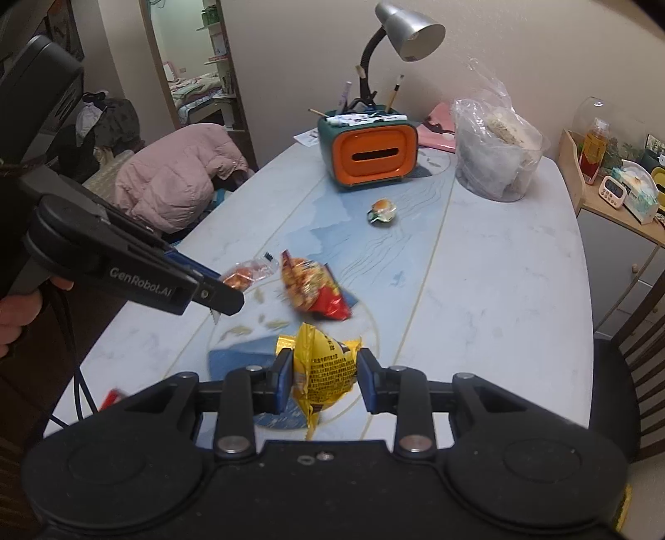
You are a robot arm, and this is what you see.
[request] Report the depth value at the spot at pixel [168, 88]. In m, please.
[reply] 1.673 meters.
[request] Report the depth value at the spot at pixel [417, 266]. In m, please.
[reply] 0.493 meters.
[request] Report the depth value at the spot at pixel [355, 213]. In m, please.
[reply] 0.596 meters.
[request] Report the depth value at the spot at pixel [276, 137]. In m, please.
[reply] 1.241 meters.
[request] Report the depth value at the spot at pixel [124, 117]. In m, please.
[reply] 1.440 meters.
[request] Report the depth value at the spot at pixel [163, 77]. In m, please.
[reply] 1.589 meters.
